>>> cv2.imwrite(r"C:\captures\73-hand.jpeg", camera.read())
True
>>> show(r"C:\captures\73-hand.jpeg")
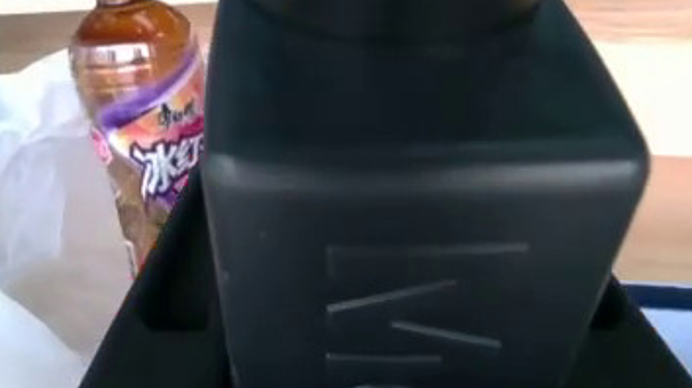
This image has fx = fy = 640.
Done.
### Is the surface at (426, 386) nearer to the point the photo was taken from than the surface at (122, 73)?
Yep

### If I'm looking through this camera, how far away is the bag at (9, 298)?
About 31.9 cm

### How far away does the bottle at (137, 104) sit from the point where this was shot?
About 28.6 cm

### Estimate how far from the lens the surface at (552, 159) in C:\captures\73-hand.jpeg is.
About 5.2 cm

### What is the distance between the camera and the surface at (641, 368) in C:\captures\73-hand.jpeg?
About 7.8 cm

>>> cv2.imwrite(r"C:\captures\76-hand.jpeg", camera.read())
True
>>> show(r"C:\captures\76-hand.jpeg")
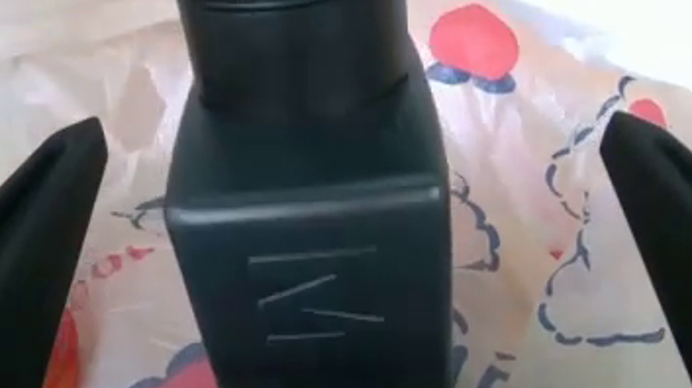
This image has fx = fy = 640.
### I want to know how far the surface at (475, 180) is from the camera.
About 20.1 cm

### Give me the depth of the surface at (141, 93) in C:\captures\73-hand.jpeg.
About 28.5 cm

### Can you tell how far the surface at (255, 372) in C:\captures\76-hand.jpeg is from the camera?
About 9.4 cm

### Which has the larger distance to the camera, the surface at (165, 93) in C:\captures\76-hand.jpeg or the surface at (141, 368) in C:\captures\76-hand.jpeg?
The surface at (165, 93) in C:\captures\76-hand.jpeg

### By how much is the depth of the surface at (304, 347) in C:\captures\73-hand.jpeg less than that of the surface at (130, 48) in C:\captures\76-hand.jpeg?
20.6 cm

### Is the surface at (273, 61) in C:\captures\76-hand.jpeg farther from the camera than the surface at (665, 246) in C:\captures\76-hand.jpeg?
Nope

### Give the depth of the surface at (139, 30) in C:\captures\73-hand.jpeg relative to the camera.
About 28.5 cm

